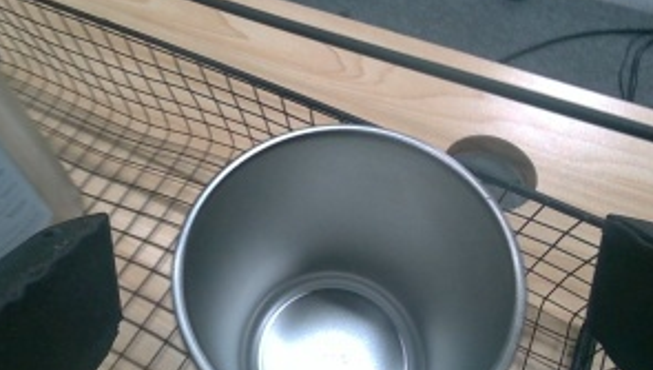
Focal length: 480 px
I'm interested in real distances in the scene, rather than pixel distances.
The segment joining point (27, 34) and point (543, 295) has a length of 13.8 inches.
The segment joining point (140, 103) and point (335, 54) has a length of 4.9 inches.
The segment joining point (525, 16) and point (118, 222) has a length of 54.7 inches.
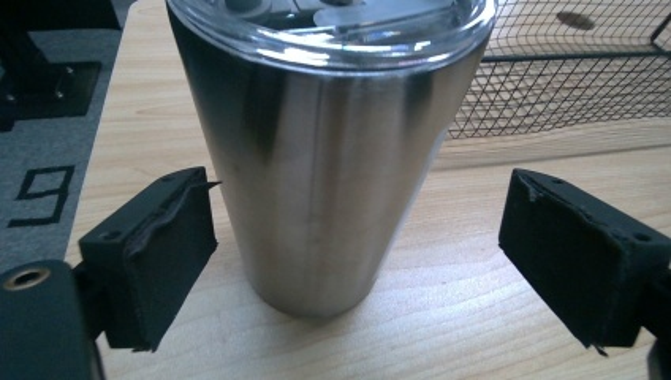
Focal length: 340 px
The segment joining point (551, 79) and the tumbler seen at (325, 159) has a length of 14.4 inches.
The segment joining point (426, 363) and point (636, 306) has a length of 5.6 inches.
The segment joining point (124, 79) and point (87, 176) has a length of 4.4 inches.
